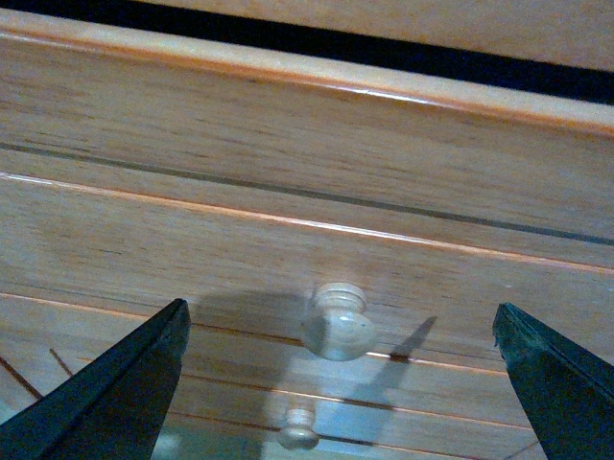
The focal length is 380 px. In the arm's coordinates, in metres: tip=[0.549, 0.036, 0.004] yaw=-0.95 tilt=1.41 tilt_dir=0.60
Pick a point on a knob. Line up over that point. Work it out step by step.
Knob: at (338, 325)
Going straight down, the gripper lands at: (330, 348)
Error right in the picture ≈ 0.002 m
Error up in the picture ≈ 0.005 m
Picture right, in the arm's axes = (cos(yaw), sin(yaw)) = (cos(-0.95), sin(-0.95)) = (0.582, -0.813)
Picture up, in the arm's axes = (-sin(yaw), cos(yaw)) = (0.813, 0.582)
Move = error right · picture right + error up · picture up = 0.002 · (0.582, -0.813) + 0.005 · (0.813, 0.582) = (0.005, 0.001) m
Target = tip + move = (0.549, 0.036) + (0.005, 0.001) = (0.554, 0.037) m
Distance to move = √(0.005² + 0.001²) = 0.005 m
Lined up before moving (within 0.02 m)? 0.005 < 0.02, so yes
